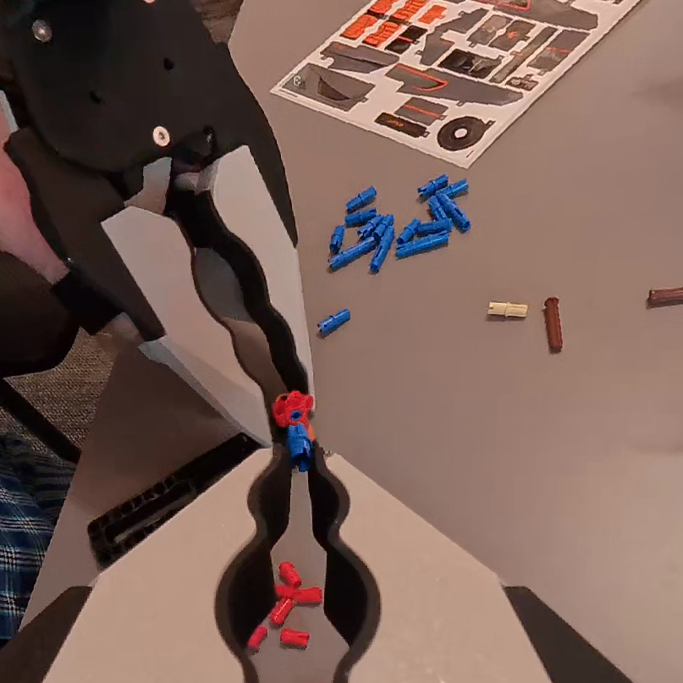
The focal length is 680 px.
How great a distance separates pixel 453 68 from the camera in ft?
1.41

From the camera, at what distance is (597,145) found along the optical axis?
36.1 centimetres

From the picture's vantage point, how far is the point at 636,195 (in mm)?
335

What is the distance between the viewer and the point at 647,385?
0.886 feet

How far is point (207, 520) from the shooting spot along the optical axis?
10.3cm
